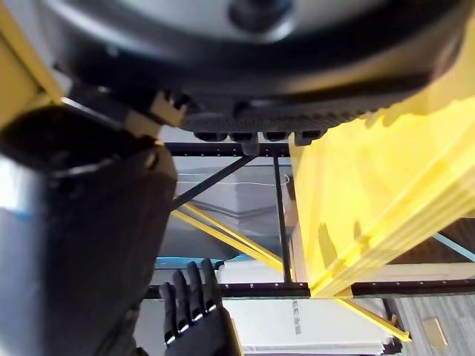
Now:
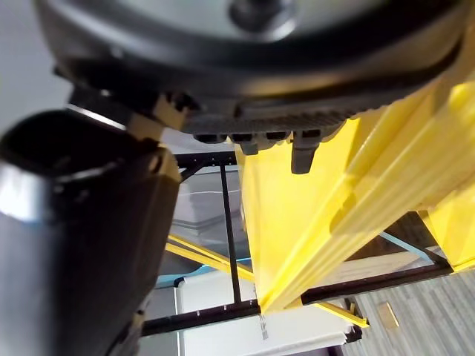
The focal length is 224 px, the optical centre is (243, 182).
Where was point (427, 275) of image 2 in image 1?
out of view
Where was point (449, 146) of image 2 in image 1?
out of view
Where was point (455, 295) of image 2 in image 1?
out of view
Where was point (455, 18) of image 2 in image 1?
on the gripper
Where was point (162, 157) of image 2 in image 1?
on the gripper
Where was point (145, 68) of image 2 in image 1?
on the gripper
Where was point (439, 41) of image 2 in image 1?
on the gripper
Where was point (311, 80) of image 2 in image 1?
on the gripper
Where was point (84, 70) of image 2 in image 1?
on the gripper
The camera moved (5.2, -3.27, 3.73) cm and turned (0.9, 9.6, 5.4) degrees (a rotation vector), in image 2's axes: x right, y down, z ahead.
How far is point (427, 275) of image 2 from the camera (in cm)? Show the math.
In image 1: out of view, so can't triangulate
Estimated depth ~ 61.3 cm
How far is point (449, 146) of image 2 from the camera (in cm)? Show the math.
In image 1: out of view, so can't triangulate
Estimated depth ~ 10.5 cm
